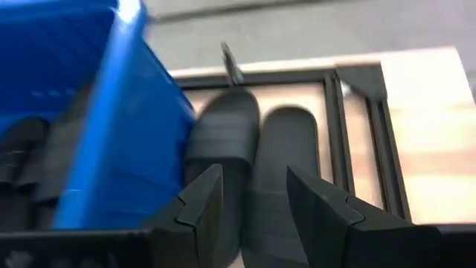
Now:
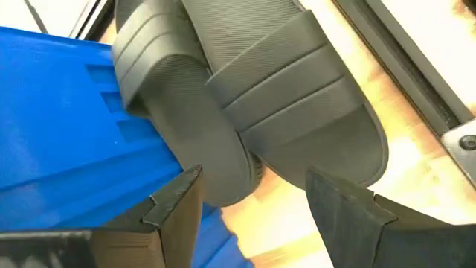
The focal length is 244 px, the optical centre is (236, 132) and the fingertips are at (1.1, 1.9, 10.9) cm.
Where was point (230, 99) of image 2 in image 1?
[253, 208]
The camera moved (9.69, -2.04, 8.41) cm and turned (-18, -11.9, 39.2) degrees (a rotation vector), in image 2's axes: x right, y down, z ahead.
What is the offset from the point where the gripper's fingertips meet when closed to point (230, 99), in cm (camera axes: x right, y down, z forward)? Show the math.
In image 1: (253, 208)
Lens distortion: small
Corrected for the turn = (253, 208) rotated by (18, 11.9, -39.2) degrees = (321, 91)
Shift in x = 321 - 230 = 91 px
Pixels from centre = 321 - 236 = 85 px
Depth = (focal length * move right - pixels from centre * move ahead) / shift = (244 * 9.69 - 85 * 8.41) / 91 = (2364.36 - 714.85) / 91 = 1649.51 / 91 = 18.1 cm
Right of the camera = (x - centre x) * depth / focal length = (230 - 236) * 18.1 / 244 = -0.4 cm
Down from the camera = (y - centre y) * depth / focal length = (99 - 132) * 18.1 / 244 = -2.4 cm
From the fingertips = (right, down, depth) - fingertips = (-0.4, -2.4, 18.1) - (1.1, 1.9, 10.9) = (-1.5, -4.3, 7.2) cm
Between the fingers? no
